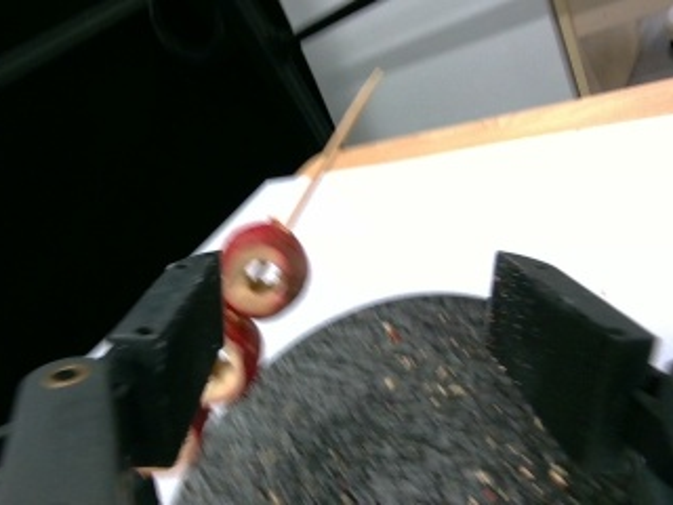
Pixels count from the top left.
Operator: Camera-to-point 118,158 range? Don't use digits.
Robot: fifty-one inches
Operator: Could you estimate how far point 266,152 is from the camera? Don't use digits.
Robot: sixty-four inches
Operator: From this vantage point, how far off is point 266,474? Don't use digits.
Robot: nine inches
Operator: What is the depth value of point 116,423? Don't use digits.
Robot: two inches
Operator: Give me the difference in range between point 570,272 and point 476,405, the first being farther. Don't use digits.
Robot: two inches
Operator: Would you say point 345,419 lies more than 5 inches from where the camera is?
Robot: yes
Operator: How far is it from point 118,158 over to point 266,474? Don't use digits.
Robot: fifty inches
